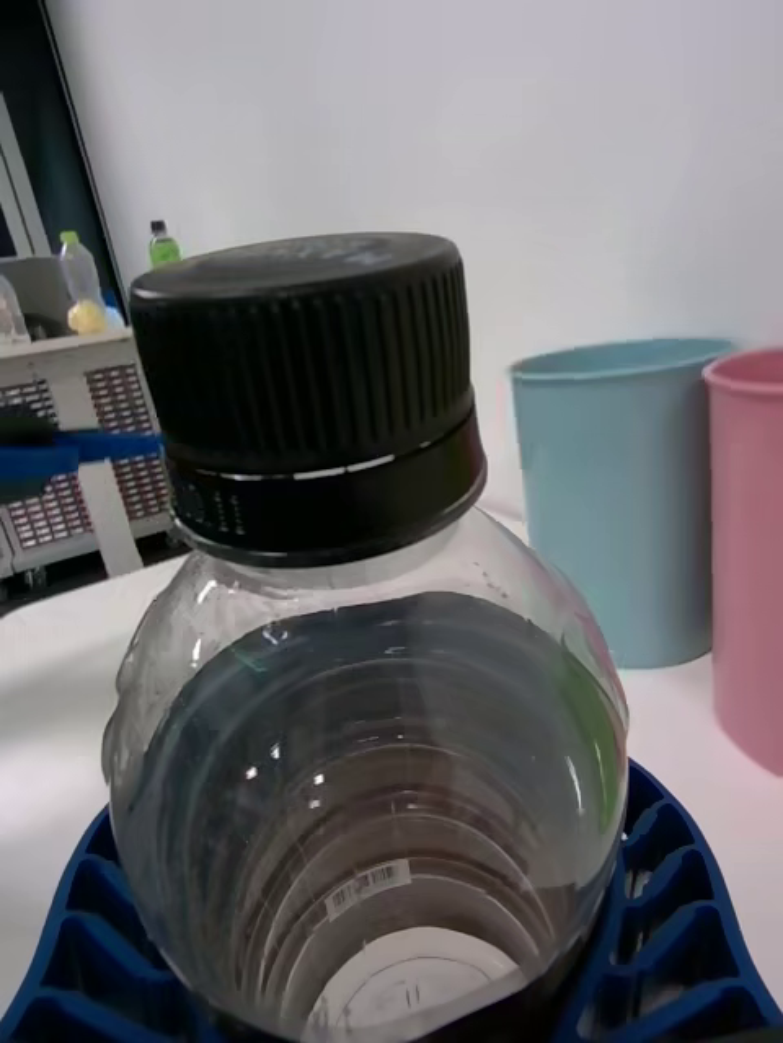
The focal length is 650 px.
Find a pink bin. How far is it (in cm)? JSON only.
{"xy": [746, 400], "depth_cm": 30.7}
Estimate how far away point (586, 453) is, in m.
0.426
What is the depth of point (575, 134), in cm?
56.1
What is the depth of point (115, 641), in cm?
65.6
